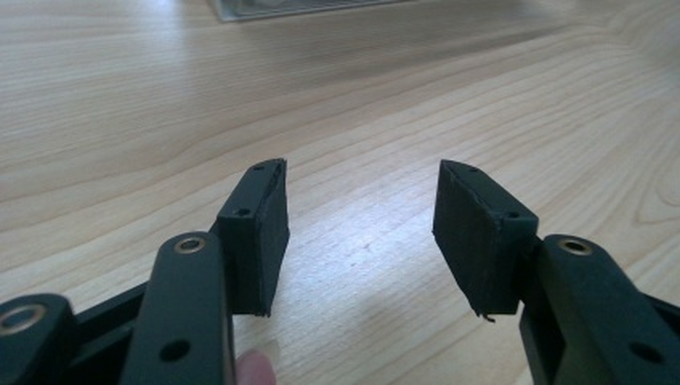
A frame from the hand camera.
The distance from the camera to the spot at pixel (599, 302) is 2.2 in.
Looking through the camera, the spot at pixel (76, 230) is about 4.7 in away.
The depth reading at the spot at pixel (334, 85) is 7.3 in.
